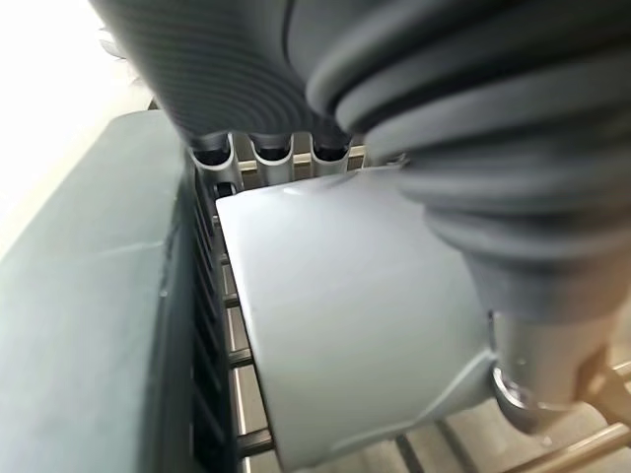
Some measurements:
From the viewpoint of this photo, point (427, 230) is 0.084 metres away.
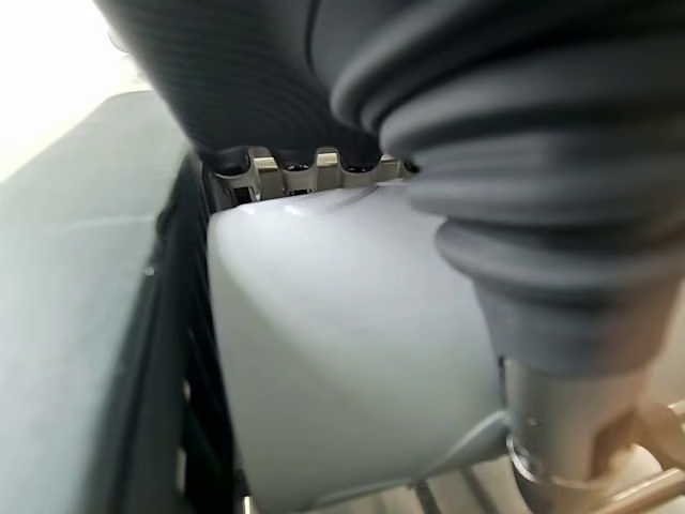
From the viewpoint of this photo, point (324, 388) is 0.070 metres away.
